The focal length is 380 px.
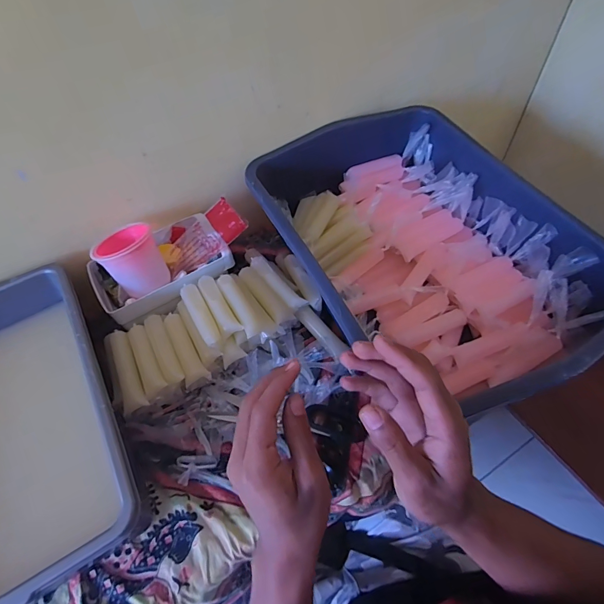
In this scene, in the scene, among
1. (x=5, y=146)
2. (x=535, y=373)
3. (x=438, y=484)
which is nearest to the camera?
(x=438, y=484)

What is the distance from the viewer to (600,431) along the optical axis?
0.832m

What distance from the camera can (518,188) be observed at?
1.807 ft

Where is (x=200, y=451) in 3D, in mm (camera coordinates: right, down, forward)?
(-130, 191, 480)

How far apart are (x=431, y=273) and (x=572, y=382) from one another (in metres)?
0.546

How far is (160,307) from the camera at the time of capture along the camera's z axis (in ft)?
1.806

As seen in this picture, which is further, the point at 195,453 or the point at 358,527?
the point at 358,527

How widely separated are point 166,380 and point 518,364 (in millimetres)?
455

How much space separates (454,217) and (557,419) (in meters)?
0.612

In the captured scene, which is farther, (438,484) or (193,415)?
(193,415)

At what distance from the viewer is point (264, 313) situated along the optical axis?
54.2cm

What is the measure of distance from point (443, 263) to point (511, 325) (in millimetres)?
135

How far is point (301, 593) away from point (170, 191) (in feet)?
1.741

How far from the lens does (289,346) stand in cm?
53.9

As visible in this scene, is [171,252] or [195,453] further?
[171,252]

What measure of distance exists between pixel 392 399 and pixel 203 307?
301mm

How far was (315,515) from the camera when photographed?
28.5 cm

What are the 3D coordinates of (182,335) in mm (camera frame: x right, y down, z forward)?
(-167, 47, 527)

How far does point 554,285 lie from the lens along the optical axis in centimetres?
48.7

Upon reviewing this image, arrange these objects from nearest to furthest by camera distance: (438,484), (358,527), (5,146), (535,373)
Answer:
(438,484), (535,373), (5,146), (358,527)

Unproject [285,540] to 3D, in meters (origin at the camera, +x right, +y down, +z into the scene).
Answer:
(-0.013, 0.180, 0.285)

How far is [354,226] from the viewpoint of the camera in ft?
2.018

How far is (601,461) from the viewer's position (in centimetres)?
83.4
